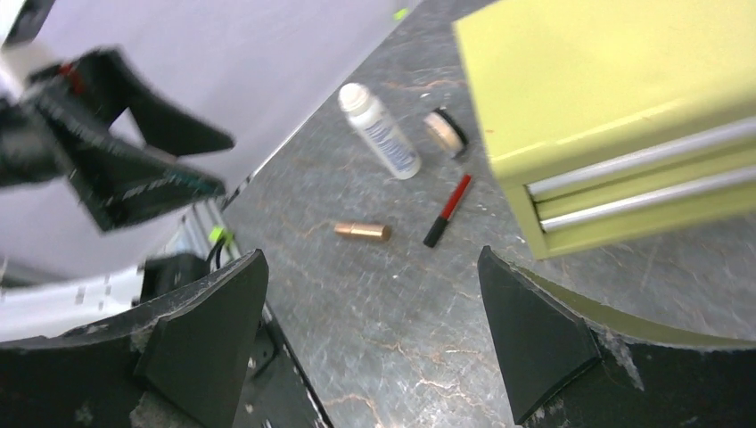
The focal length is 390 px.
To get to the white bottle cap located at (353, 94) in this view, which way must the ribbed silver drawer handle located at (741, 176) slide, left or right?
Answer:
Left.
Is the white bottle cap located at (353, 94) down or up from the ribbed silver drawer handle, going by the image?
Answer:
Up.
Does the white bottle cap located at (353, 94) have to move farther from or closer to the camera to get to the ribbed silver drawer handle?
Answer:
Closer.
